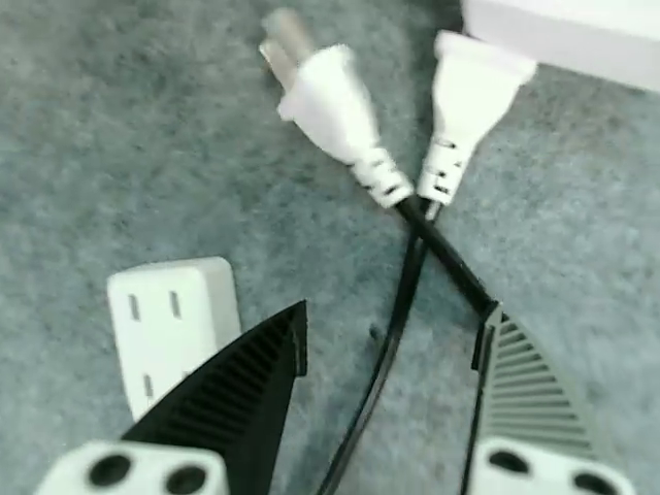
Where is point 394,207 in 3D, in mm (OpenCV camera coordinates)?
(20, -9, 127)

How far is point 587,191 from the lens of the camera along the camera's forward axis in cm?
11.5

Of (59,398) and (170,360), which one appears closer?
(170,360)

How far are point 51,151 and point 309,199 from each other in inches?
3.29

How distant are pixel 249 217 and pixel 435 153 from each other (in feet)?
0.184

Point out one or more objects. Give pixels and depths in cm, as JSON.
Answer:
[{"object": "white outlet block", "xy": [170, 321], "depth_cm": 12.6}]

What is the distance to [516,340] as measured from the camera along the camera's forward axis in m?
0.107

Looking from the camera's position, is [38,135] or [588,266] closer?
[588,266]

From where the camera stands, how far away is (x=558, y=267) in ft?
0.389

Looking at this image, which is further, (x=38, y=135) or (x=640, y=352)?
(x=38, y=135)

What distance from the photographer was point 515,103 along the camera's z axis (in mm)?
115

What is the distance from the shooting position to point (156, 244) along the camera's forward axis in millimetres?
145

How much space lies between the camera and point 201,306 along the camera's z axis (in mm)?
125

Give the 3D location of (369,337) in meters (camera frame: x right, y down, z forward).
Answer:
(0.014, 0.028, 0.136)

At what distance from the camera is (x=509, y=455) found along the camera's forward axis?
7.5 cm

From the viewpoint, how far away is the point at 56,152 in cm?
14.7

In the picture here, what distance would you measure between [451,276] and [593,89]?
0.183 ft

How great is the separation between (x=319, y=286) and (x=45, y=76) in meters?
0.105
